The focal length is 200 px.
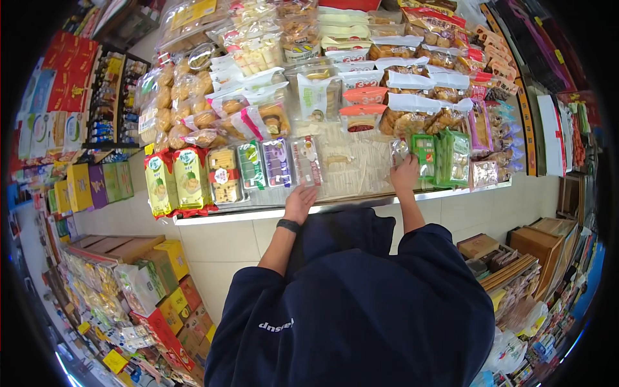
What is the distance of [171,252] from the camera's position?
4.704 ft

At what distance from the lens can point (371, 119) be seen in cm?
57.9

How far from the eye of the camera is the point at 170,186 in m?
0.564

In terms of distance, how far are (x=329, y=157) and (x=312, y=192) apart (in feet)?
0.466

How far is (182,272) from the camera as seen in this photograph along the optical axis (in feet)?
4.987

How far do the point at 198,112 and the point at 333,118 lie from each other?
45.9 centimetres

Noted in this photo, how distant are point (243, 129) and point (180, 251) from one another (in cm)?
159.9

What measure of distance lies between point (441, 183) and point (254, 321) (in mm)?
682

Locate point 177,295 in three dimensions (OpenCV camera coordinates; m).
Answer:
(-1.190, 0.896, 1.365)

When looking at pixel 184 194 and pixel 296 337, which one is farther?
pixel 184 194

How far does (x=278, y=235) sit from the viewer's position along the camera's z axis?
514mm

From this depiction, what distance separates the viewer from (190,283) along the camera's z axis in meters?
1.636

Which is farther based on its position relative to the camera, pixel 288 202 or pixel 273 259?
pixel 288 202

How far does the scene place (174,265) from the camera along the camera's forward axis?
1.432 meters

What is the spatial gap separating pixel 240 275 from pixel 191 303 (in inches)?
66.61

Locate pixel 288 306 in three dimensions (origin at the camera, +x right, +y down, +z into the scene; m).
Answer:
(-0.030, 0.172, 0.280)

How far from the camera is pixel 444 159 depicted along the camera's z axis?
547 millimetres

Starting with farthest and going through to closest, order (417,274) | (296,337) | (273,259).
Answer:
(273,259), (417,274), (296,337)

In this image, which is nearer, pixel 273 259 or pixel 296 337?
pixel 296 337

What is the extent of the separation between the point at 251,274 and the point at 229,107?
1.613 ft

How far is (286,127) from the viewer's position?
0.617m

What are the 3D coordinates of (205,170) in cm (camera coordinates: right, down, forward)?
(-36.6, -9.8, 63.9)

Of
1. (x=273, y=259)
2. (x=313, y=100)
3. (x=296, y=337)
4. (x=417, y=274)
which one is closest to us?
(x=296, y=337)
